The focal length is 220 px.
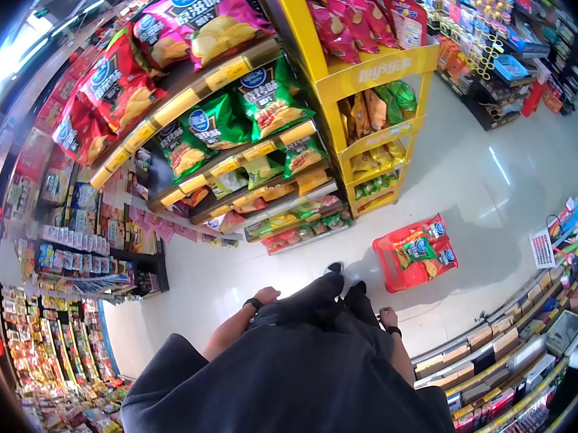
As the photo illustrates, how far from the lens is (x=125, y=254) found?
1580 millimetres

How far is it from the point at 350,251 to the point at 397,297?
49.7cm

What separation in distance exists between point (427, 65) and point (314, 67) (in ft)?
1.031

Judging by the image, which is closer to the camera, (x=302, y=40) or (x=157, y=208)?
(x=302, y=40)

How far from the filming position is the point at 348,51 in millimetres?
400

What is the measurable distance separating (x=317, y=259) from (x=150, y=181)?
1234 millimetres

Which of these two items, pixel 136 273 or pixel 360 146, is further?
pixel 136 273

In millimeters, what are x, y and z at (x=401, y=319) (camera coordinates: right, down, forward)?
(762, 711, 1251)

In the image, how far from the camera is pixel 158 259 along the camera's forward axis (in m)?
1.917

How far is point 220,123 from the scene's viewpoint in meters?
0.442

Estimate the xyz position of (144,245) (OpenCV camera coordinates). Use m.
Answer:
(-1.365, 0.278, 1.762)

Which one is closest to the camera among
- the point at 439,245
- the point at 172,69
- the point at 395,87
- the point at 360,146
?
the point at 172,69

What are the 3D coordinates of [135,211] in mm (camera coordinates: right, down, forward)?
(-497, -13, 590)

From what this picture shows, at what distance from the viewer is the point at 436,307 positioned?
129.7 cm

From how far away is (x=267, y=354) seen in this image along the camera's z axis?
10.39 inches

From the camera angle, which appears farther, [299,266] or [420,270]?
[299,266]

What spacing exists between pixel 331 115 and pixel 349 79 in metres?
0.123

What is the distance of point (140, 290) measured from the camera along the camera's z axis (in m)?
1.615

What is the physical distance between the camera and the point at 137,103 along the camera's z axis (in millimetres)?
321

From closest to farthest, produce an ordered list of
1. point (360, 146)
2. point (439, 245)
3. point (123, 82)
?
point (123, 82)
point (360, 146)
point (439, 245)

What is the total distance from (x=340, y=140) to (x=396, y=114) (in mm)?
221

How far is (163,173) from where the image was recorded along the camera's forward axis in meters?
0.686

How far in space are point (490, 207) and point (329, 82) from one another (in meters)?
1.807
